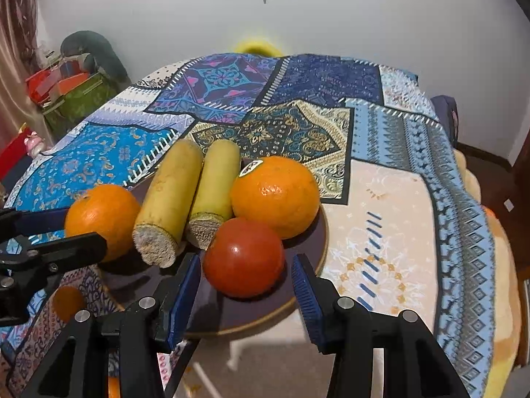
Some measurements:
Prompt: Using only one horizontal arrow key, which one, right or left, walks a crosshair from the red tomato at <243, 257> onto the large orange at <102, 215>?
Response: Left

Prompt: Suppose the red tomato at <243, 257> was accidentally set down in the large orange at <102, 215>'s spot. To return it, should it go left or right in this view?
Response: Right

